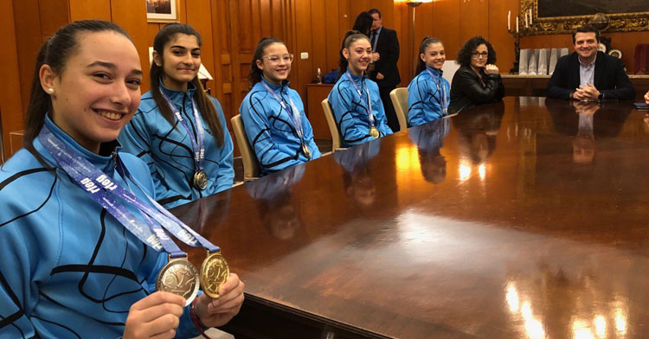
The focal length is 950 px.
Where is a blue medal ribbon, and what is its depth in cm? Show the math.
Location: (114, 207)
Edges: (38, 136), (218, 250)
Span in pixels = sqrt((218 - 38)^2 + (250 - 136)^2) = 213 px
Physical span: about 36.0 cm
Depth = focal length * physical span / span in pixels = 950 * 36.0 / 213 = 160.6 cm
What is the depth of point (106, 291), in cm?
159.7
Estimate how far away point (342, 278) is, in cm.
168.0
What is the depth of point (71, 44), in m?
1.617
